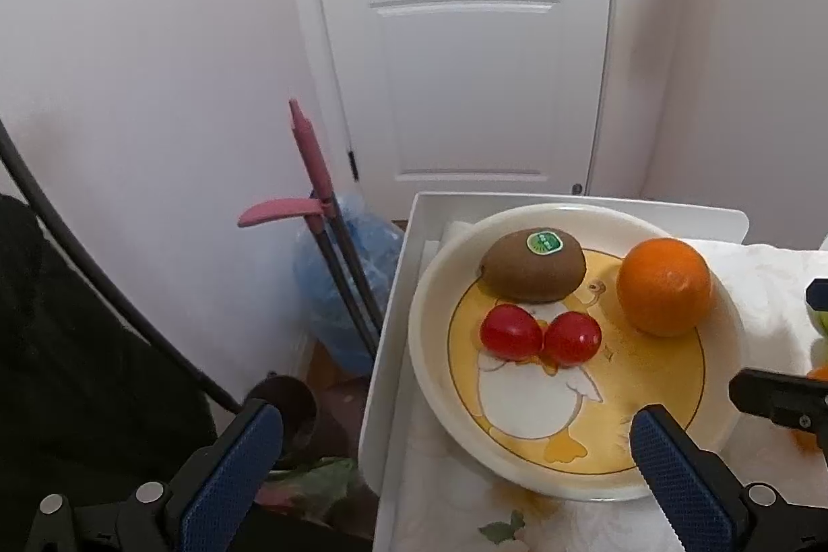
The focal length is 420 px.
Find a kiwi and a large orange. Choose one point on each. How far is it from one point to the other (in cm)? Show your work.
Kiwi: pixel (537, 265), depth ~ 23.5 cm
Large orange: pixel (664, 283), depth ~ 21.0 cm
Gap across the image ~ 7.0 cm
Depth gap = 23.5 - 21.0 = 2.5 cm
Total distance = sqrt(gap across the image**2 + depth gap**2) = sqrt(7.0**2 + 2.5**2) = 7.4 cm
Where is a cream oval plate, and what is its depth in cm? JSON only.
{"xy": [548, 428], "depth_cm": 20.3}
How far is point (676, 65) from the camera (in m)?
0.869
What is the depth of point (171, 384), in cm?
34.4
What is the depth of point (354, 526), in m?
0.568
